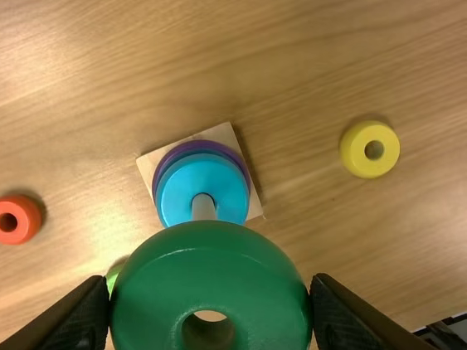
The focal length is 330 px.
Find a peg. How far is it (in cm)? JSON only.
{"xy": [203, 206], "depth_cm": 18.8}
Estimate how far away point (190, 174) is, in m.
0.209
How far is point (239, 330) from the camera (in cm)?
8.6
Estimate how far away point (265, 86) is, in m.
0.280
